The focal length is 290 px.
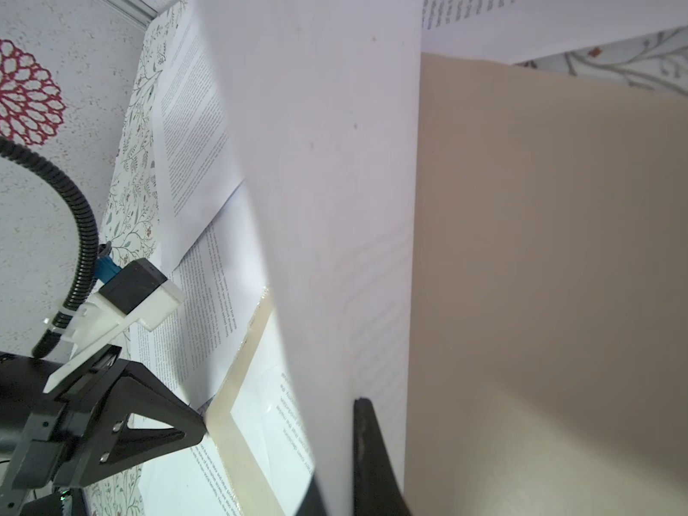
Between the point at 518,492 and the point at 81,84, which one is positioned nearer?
the point at 518,492

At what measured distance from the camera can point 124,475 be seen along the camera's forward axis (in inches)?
14.29

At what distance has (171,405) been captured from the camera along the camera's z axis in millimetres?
236

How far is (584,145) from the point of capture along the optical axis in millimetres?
112

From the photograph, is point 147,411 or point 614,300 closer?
point 614,300

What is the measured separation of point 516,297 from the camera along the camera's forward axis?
0.12m

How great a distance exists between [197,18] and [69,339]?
15.95 inches

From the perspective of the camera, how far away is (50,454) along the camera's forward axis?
189mm

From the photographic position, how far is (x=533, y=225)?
11.9cm

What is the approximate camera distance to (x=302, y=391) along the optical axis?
19.2cm

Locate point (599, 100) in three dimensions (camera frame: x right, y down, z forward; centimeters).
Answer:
(10.2, -5.9, 11.0)

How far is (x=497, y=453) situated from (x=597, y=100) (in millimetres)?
139

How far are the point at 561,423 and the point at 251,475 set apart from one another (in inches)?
7.97

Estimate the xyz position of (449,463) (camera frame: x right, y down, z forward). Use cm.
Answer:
(4.7, 8.6, 12.9)

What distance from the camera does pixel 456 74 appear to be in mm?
150

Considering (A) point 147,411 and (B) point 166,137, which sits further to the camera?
(B) point 166,137

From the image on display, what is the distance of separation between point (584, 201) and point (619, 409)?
70 millimetres
